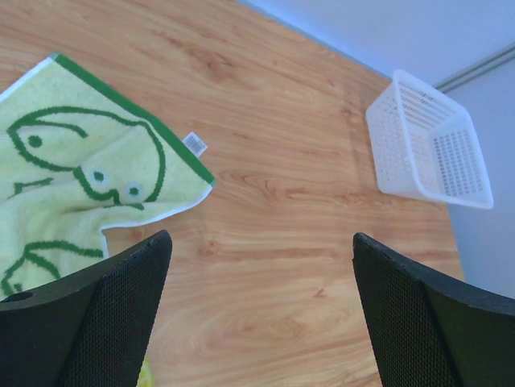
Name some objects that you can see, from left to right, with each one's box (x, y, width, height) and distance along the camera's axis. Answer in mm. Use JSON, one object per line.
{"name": "green and yellow towel", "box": [0, 54, 215, 245], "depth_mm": 332}
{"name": "white plastic basket", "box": [366, 70, 127, 139], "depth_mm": 833}

